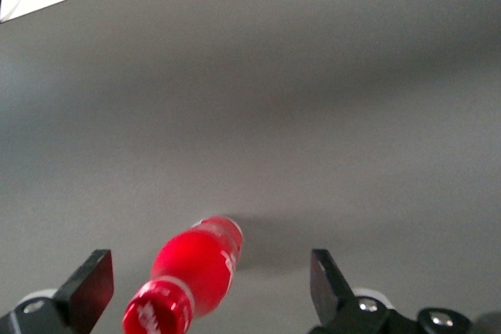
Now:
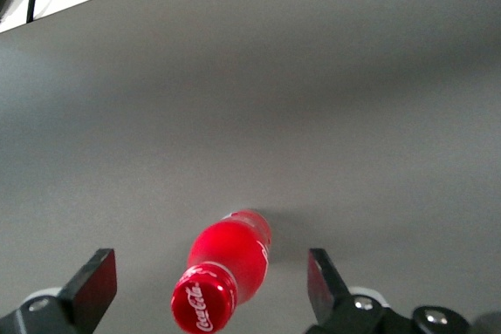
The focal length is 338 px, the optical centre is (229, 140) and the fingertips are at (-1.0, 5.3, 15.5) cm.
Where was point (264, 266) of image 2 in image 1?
[228, 277]
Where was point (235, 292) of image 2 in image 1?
[189, 308]
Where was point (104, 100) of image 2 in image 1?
[73, 105]
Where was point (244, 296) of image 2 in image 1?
[205, 308]
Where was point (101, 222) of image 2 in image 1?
[72, 230]
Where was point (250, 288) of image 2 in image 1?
[212, 300]
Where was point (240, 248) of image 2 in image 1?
[201, 260]
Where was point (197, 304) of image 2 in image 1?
[149, 322]
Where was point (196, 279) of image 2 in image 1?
[148, 297]
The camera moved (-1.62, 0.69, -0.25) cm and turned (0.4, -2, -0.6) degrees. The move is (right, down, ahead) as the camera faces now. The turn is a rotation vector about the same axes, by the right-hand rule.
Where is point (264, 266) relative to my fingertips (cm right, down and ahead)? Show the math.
Match in image 1: (228, 277)
Lens distortion: small
With the camera's turn undone = (228, 277) rotated by (-0.4, 2, 0.6) degrees = (238, 280)
Disparity in x = 238 - 264 = -26 px
Pixels from centre = 238 - 229 = 9 px
Depth = (focal length * move right - pixels from centre * move ahead) / disparity = (338 * (-1.62) - 9 * (-0.25)) / (-26) = (-547.56 - (-2.25)) / (-26) = -545.31 / (-26) = 21.0 cm
Right of the camera = (x - centre x) * depth / focal length = (264 - 229) * 21.0 / 338 = 2.2 cm
Down from the camera = (y - centre y) * depth / focal length = (266 - 140) * 21.0 / 338 = 7.8 cm
Offset = (right, down, depth) - fingertips = (2.2, 7.8, 21.0) - (-1.0, 5.3, 15.5) = (3.2, 2.5, 5.5) cm
Is that point where the fingertips would close? no
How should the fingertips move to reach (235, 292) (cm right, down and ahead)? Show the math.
Match in image 1: (189, 308)
Lens distortion: small
With the camera's turn undone = (189, 308) rotated by (-0.4, 2, 0.6) degrees = (199, 310)
Disparity in x = 199 - 235 = -36 px
Pixels from centre = 199 - 229 = -30 px
Depth = (focal length * move right - pixels from centre * move ahead) / disparity = (338 * (-1.62) - (-30) * (-0.25)) / (-36) = (-547.56 - 7.5) / (-36) = -555.06 / (-36) = 15.4 cm
Right of the camera = (x - centre x) * depth / focal length = (235 - 229) * 15.4 / 338 = 0.3 cm
Down from the camera = (y - centre y) * depth / focal length = (292 - 140) * 15.4 / 338 = 6.9 cm
Offset = (right, down, depth) - fingertips = (0.3, 6.9, 15.4) - (-1.0, 5.3, 15.5) = (1.3, 1.6, -0.1) cm
Is that point where the fingertips would close? maybe
